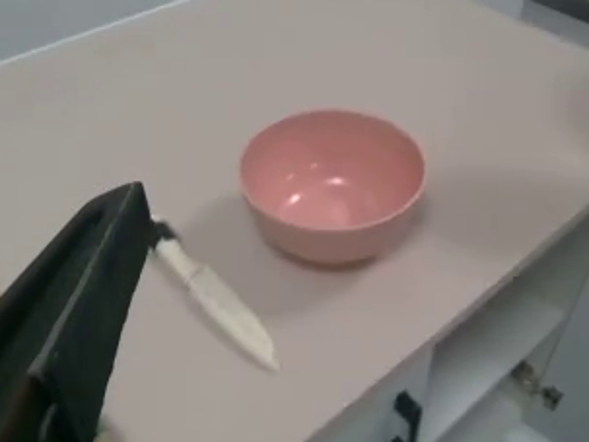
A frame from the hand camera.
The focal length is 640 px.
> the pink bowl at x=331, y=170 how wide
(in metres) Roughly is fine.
Probably around 0.14 m.
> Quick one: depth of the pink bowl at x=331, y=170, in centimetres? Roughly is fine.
About 56 cm from the camera.
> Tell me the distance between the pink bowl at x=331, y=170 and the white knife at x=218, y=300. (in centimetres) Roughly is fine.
Around 16 cm.
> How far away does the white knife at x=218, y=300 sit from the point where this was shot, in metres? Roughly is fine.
That's 0.48 m.
